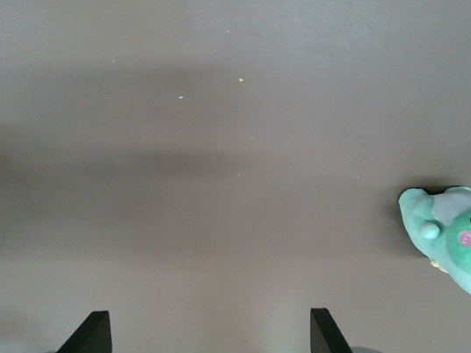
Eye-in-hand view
TCP approach distance the plush dinosaur near (x=467, y=247) (cm) ... 20.4
lateral correction for the plush dinosaur near (x=467, y=247) ... right
